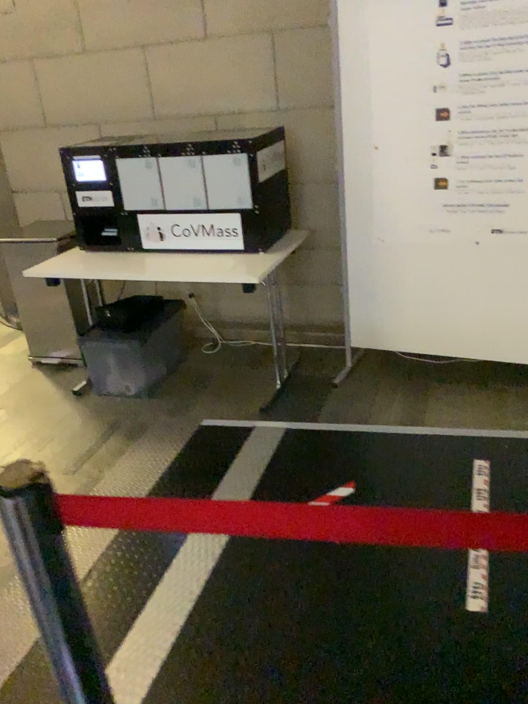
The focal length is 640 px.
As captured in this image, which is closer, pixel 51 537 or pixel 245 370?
pixel 51 537

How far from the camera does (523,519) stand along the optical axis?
2.26 ft

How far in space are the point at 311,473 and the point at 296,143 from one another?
198 centimetres

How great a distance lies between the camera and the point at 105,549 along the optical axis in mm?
2238

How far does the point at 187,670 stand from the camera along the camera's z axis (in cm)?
173

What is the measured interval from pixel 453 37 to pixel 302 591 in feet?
7.06

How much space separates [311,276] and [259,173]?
3.28 ft

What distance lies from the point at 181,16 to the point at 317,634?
10.4 feet

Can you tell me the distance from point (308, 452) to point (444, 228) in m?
1.18

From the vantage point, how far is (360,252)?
310 cm

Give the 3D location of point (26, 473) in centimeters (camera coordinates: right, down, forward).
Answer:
(-30, 16, 82)

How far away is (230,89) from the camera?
140 inches

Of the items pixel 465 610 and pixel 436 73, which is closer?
pixel 465 610

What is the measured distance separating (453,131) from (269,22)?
1.32 m

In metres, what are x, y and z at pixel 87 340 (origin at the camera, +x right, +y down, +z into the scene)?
(-0.91, -0.06, 3.31)

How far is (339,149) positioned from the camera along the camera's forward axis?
3119 mm

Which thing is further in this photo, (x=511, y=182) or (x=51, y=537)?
(x=511, y=182)

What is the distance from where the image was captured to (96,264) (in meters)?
3.11

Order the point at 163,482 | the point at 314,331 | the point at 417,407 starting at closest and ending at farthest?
the point at 163,482 → the point at 417,407 → the point at 314,331

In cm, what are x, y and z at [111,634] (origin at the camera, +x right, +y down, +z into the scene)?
(-44, 82, 189)

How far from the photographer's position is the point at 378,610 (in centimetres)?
182

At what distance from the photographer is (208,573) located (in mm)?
2033

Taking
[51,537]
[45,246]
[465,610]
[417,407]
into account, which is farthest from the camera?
[45,246]
